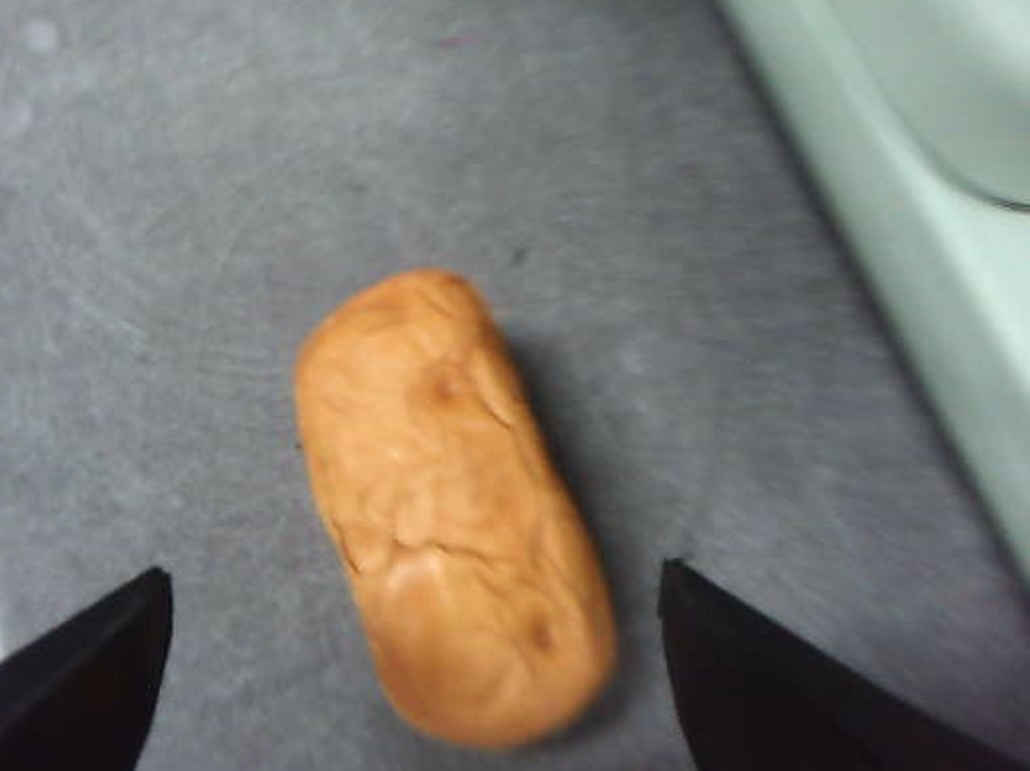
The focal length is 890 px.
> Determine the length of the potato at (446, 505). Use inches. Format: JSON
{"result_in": 3.6}
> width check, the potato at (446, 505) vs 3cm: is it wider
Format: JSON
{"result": true}
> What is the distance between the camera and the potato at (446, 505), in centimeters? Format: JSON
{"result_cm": 15.7}
